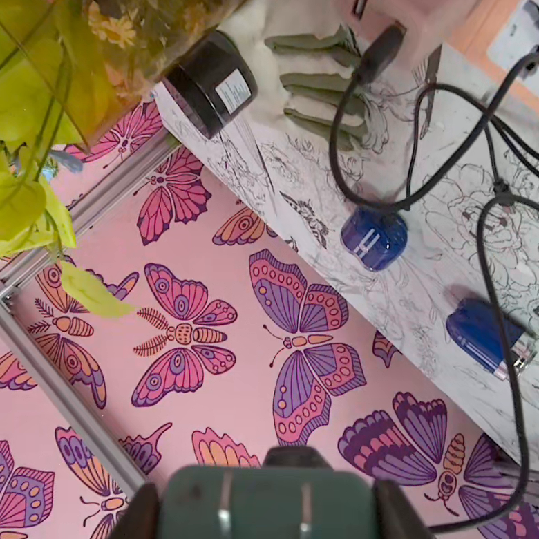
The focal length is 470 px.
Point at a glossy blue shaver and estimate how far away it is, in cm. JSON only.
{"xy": [373, 239], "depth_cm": 41.3}
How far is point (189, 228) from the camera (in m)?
0.819
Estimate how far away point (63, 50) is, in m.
0.254
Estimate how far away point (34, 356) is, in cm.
72.0
